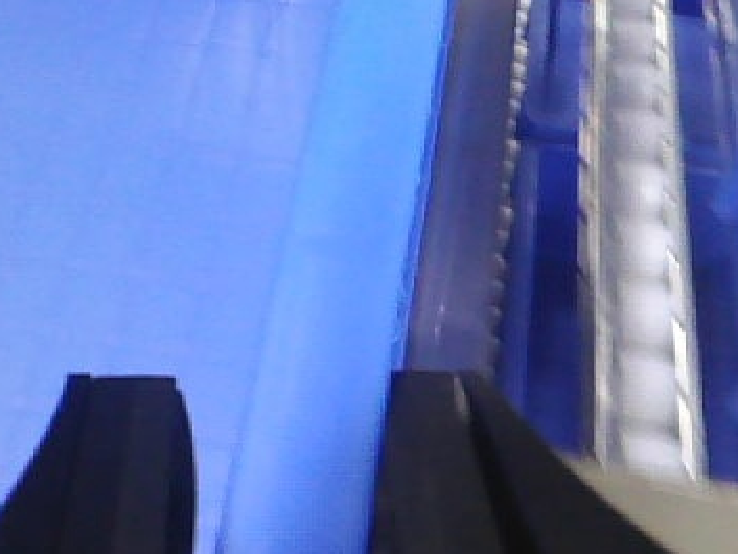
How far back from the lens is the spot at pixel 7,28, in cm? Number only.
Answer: 33.5
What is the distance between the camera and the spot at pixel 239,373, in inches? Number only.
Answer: 11.5
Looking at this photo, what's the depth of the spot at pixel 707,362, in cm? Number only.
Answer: 44.1
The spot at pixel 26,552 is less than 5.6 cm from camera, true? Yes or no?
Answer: No.
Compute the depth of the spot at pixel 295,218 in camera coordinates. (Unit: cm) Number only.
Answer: 15.2
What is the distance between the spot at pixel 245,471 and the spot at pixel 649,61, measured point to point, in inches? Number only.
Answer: 18.4
